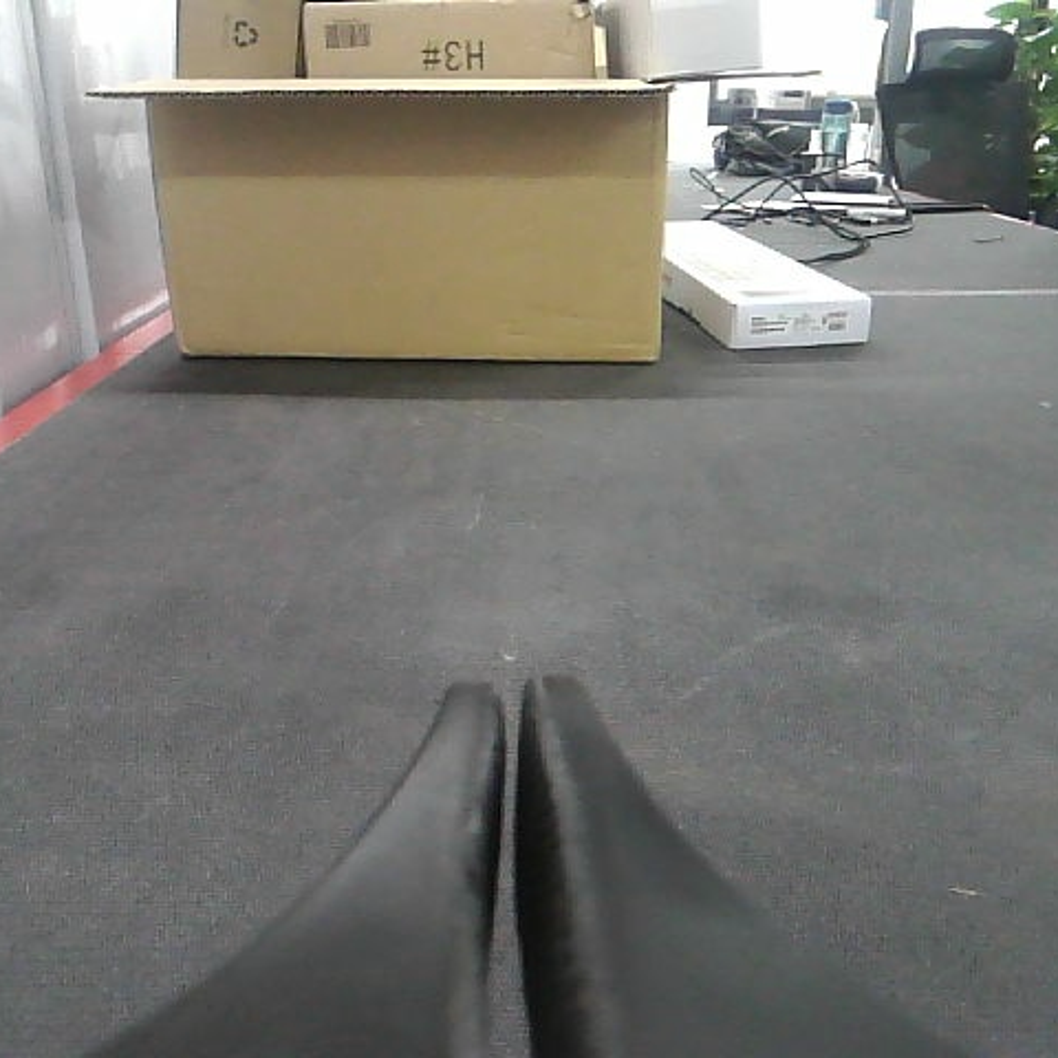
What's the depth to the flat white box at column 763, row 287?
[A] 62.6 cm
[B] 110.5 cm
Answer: [B] 110.5 cm
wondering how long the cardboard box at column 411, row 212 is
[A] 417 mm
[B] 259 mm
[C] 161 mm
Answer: [A] 417 mm
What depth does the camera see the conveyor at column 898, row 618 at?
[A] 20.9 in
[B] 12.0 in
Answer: [A] 20.9 in
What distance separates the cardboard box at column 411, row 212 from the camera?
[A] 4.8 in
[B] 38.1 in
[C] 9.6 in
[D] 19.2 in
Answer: [B] 38.1 in
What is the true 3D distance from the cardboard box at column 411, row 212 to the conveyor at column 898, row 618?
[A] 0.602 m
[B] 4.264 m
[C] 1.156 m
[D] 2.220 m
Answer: [A] 0.602 m
